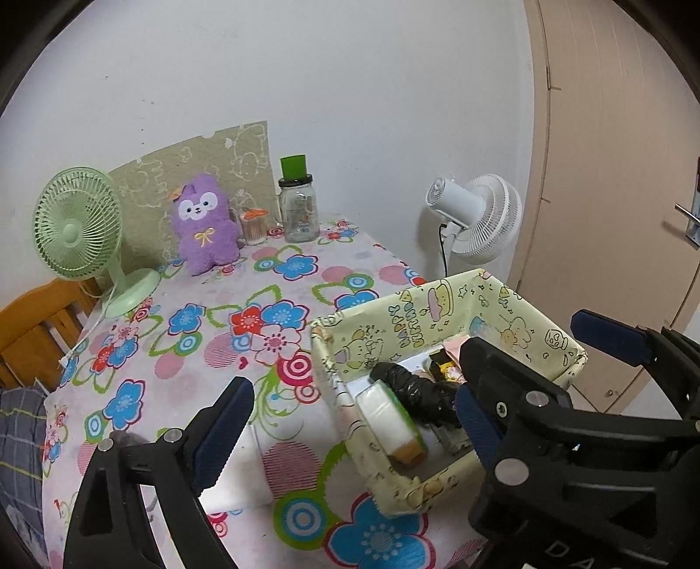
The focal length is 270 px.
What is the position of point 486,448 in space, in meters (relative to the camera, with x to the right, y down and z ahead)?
(0.042, 0.045, 0.070)

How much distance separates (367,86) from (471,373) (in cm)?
74.0

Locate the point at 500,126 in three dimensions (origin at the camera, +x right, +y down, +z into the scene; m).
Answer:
(0.560, -0.682, 0.739)

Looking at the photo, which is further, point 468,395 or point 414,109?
point 414,109

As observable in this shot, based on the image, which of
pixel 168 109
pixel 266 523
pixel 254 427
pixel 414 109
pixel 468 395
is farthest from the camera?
pixel 414 109

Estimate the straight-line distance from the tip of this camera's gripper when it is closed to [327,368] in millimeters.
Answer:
50

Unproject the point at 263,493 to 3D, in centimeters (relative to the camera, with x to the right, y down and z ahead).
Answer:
(-7.4, 15.4, 17.3)

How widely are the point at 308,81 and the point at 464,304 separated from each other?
2.018 ft

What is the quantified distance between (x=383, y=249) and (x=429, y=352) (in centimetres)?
28.6

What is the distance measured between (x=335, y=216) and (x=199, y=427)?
0.671m

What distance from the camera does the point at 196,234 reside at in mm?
463

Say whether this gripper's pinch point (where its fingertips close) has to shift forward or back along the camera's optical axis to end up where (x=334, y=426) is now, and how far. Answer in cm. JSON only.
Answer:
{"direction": "forward", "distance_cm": 11.0}

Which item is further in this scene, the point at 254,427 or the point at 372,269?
the point at 372,269

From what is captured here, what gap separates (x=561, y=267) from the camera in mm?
884

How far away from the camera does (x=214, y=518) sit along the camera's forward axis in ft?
0.521

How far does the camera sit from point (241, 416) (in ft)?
0.313

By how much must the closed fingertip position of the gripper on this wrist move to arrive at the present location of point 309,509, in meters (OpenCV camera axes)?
(-0.036, 0.135, 0.045)

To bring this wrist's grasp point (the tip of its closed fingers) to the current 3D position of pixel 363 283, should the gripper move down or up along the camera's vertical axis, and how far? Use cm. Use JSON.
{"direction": "up", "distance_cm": 7.0}

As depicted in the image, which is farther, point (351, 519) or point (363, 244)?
point (363, 244)

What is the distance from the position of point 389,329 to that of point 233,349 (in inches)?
8.26

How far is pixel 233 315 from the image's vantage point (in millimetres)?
381

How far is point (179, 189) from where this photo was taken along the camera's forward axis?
0.468 m

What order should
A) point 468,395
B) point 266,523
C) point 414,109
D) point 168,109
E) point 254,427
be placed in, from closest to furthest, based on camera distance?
point 468,395
point 266,523
point 254,427
point 168,109
point 414,109

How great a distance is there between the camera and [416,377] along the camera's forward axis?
0.212 m

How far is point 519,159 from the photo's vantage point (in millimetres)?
863

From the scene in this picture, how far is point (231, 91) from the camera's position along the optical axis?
16.38 inches

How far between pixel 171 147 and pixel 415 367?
2.159ft
